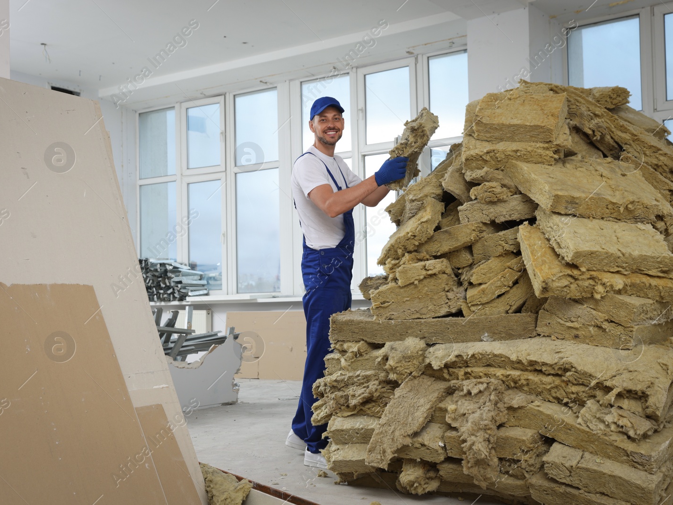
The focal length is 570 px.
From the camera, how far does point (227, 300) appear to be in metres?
6.87

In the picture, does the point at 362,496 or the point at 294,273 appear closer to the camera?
the point at 362,496

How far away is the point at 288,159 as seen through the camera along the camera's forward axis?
6.83 m

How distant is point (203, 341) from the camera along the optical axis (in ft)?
16.9

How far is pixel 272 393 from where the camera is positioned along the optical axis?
206 inches

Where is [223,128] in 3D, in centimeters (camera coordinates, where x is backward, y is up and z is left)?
(-731, 160, 145)

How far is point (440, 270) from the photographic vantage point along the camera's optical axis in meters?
2.47

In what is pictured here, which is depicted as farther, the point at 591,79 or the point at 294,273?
the point at 294,273

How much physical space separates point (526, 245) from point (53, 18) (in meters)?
5.20

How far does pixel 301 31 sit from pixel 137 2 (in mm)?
1593

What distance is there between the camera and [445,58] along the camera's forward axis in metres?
6.00

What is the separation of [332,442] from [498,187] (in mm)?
1345

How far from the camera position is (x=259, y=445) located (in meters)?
3.30

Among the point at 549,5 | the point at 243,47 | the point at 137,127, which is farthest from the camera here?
the point at 137,127

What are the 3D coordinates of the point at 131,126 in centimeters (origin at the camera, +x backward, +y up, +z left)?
(-798, 177, 288)

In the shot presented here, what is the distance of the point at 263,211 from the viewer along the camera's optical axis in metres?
7.12

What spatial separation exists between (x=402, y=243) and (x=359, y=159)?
393cm

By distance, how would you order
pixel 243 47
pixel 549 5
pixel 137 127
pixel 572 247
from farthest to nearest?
pixel 137 127 > pixel 243 47 > pixel 549 5 > pixel 572 247

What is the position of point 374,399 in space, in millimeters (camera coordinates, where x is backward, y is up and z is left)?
(-2467, -639, -167)

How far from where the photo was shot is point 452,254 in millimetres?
2595

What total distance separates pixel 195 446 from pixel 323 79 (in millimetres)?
4678

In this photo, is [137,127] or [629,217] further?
[137,127]

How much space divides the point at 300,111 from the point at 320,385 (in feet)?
15.6
